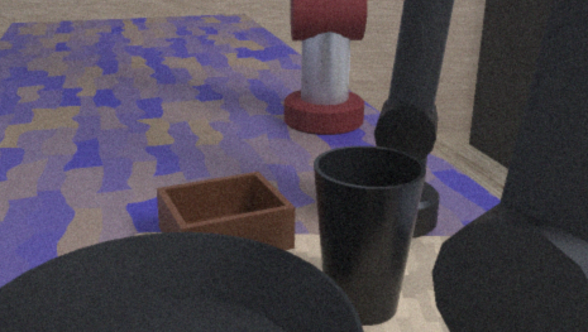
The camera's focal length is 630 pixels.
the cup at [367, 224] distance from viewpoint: 16.3 in
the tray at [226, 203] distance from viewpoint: 23.5 in
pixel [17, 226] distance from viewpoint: 22.8 in
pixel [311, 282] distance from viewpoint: 17.2 in
